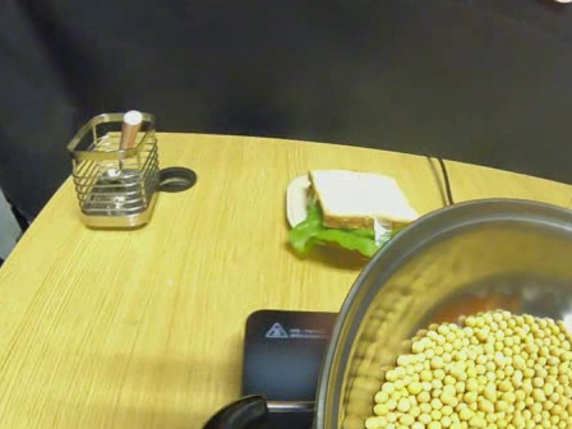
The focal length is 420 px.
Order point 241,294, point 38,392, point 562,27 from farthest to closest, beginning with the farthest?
point 562,27 → point 241,294 → point 38,392

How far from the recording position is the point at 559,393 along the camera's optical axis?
7.51 inches

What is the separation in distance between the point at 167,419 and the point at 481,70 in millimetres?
691

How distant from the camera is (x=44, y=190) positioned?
711 millimetres

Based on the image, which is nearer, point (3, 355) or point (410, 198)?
point (3, 355)

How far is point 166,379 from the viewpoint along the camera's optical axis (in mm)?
275

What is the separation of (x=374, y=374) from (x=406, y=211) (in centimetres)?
27.6

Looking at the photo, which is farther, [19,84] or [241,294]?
[19,84]

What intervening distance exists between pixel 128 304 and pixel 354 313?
252mm

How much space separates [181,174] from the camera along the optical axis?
52.1 centimetres

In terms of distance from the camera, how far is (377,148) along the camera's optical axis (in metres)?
0.699

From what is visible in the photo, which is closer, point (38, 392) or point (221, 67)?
point (38, 392)

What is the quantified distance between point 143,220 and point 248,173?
17.5cm

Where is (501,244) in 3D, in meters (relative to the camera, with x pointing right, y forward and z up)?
(0.134, 0.228, -0.017)

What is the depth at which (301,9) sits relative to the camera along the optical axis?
1.801 feet

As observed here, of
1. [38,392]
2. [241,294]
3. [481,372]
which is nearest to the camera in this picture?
[481,372]

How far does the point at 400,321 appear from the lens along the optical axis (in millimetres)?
208

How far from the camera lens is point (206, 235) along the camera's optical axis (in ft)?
1.397

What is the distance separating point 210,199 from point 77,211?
162 millimetres

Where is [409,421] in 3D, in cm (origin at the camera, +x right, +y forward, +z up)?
(6.5, 17.5, -11.7)

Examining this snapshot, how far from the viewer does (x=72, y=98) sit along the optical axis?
2.170ft

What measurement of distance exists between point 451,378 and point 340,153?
1.558ft

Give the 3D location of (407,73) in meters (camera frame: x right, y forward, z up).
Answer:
(0.196, 0.605, 0.262)
